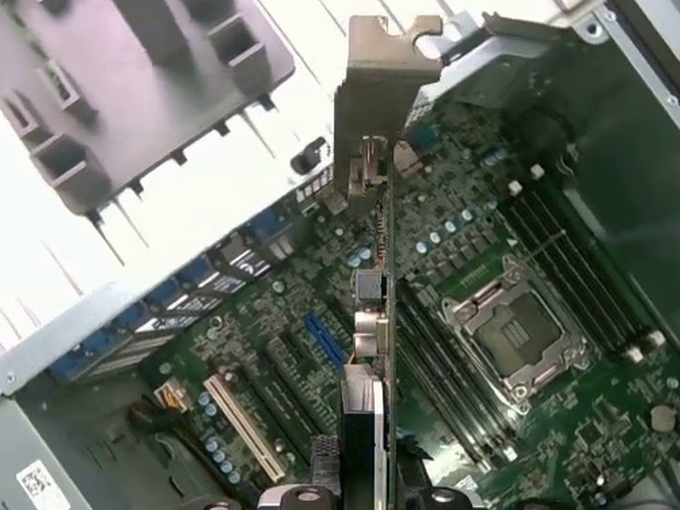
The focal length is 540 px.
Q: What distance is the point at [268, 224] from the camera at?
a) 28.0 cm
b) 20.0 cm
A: a)
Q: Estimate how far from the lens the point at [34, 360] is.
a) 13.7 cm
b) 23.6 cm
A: b)
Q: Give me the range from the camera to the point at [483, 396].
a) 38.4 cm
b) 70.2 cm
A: a)
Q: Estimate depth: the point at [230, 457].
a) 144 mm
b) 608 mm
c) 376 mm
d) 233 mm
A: c)
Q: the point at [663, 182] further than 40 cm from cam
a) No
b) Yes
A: a)
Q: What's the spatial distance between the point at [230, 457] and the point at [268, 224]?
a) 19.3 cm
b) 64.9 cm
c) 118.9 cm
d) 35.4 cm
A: a)
